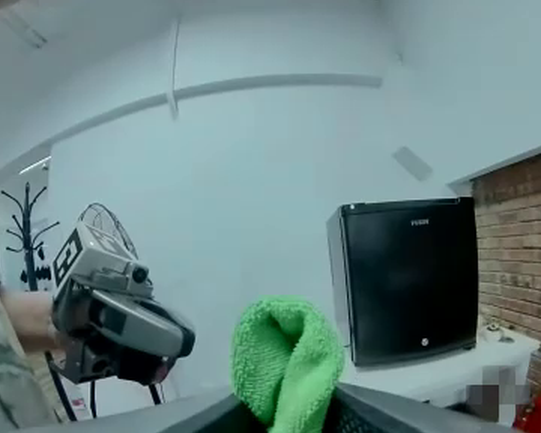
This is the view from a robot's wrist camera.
**Question:** Is it more than 26 cm from the camera to the fridge at (404,277)? (yes/no)
**Answer:** yes

**Question:** Is it more than 60 cm from the camera to the surface at (299,161)? (yes/no)
**Answer:** yes

**Question:** Is it more than 30 cm from the camera to the surface at (430,355)? (yes/no)
**Answer:** yes

**Question:** Is it more than 300 cm from the camera to the surface at (211,145)? (yes/no)
**Answer:** no

**Question:** Is it more than 200 cm from the camera to the surface at (374,116)? (yes/no)
**Answer:** no

**Question:** Is it more than 93 cm from the camera to the surface at (254,113)? (yes/no)
**Answer:** yes

**Question:** What depth would a depth sensor at the camera report for the surface at (140,296)? Tell me briefly.
**Answer:** Approximately 23 cm.

**Question:** The surface at (344,110): less than 300 cm from camera? (yes/no)
**Answer:** yes

